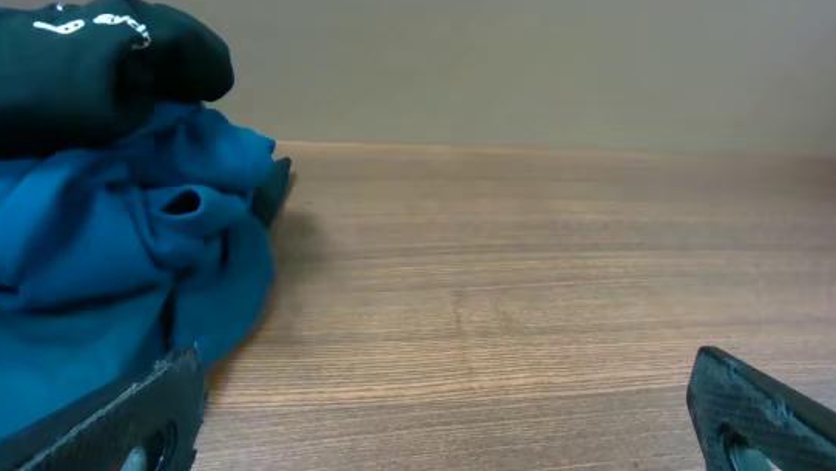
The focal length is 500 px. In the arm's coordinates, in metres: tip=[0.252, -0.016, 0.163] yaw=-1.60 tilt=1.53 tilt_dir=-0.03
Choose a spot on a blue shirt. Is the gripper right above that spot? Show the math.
Blue shirt: pixel (96, 255)
Going straight down, the gripper lands: below the picture
Gap right in the picture ≈ -0.166 m
Gap up in the picture ≈ 0.132 m
Picture right, in the arm's axes = (cos(yaw), sin(yaw)) = (cos(-1.60), sin(-1.60)) = (-0.029, -1.000)
Picture up, in the arm's axes = (-sin(yaw), cos(yaw)) = (1.000, -0.029)
Move = gap right × picture right + gap up × picture up = -0.166 × (-0.029, -1.000) + 0.132 × (1.000, -0.029) = (0.137, 0.162) m
Goal = tip + move = (0.252, -0.016) + (0.137, 0.162) = (0.389, 0.146) m
Distance to move = √(0.137² + 0.162²) = 0.212 m
Lined up (within 0.02 m)? 0.212 ≥ 0.02, so no
